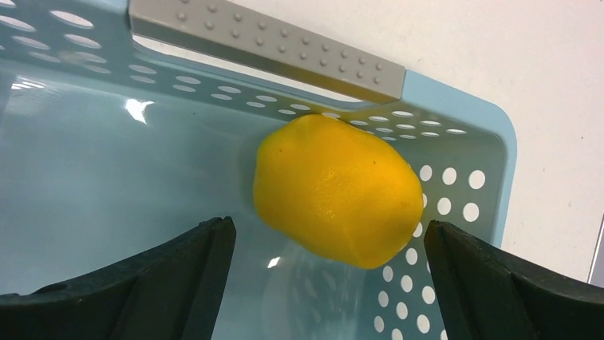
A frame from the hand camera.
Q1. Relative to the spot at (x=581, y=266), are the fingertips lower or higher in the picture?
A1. Higher

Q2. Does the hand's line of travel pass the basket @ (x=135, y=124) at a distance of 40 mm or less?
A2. No

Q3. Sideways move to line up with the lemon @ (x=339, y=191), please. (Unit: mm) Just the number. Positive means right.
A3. 4

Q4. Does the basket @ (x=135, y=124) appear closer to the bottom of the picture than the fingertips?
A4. No

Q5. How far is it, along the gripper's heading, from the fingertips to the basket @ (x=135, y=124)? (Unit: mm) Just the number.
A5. 33

